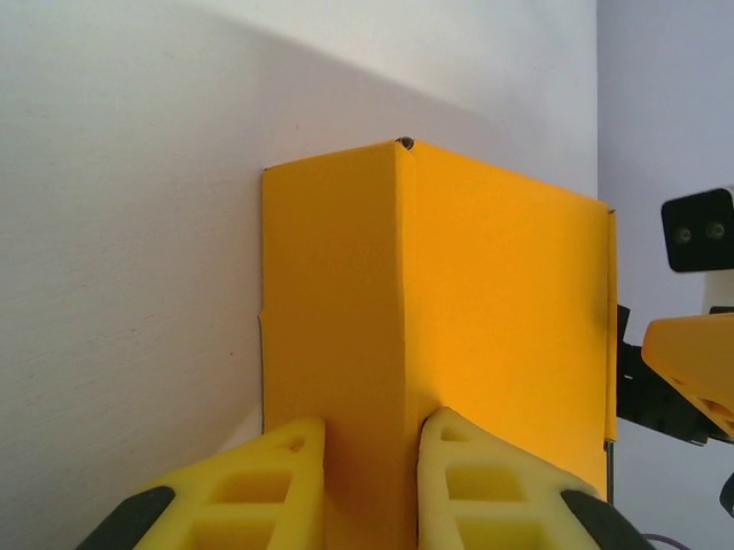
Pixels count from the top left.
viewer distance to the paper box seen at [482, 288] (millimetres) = 112
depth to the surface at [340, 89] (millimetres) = 129
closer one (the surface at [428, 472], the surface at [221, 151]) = surface at [428, 472]
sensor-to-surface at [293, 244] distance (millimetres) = 96
